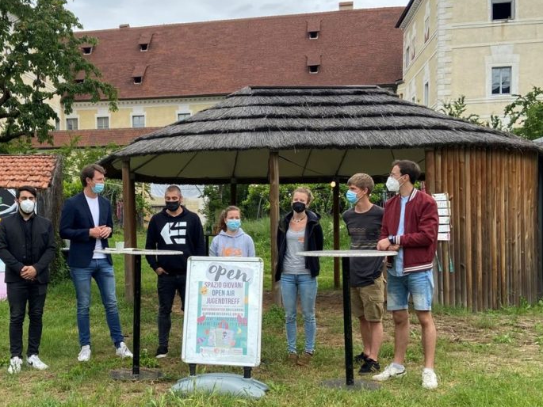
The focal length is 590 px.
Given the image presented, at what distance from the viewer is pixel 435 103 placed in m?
29.9

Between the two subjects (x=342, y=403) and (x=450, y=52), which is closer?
(x=342, y=403)

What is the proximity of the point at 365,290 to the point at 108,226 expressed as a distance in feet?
8.88

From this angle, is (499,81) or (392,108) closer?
(392,108)

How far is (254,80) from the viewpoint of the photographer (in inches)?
1515

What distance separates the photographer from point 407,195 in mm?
5194

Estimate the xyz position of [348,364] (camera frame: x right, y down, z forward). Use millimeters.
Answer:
(671, 1409, 5189)

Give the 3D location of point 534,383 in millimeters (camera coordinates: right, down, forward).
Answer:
(2316, 1587, 5261)

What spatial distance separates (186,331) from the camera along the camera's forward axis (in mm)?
5268

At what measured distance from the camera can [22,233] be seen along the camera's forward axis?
5922 millimetres

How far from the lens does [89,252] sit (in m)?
5.99

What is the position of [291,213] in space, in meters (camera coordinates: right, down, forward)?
(0.20, 0.10, 6.09)

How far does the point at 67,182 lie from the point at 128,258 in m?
13.1

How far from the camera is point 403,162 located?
519cm

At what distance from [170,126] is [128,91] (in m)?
31.6

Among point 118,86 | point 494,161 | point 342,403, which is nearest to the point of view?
point 342,403

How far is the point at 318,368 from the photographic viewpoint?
595 centimetres

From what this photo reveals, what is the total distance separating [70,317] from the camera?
8.69m

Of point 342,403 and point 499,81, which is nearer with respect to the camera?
point 342,403

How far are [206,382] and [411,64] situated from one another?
32.7m

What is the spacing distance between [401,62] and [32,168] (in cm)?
3126

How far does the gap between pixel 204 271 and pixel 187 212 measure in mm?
1152

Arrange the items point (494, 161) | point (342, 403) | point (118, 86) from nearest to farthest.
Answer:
point (342, 403) < point (494, 161) < point (118, 86)
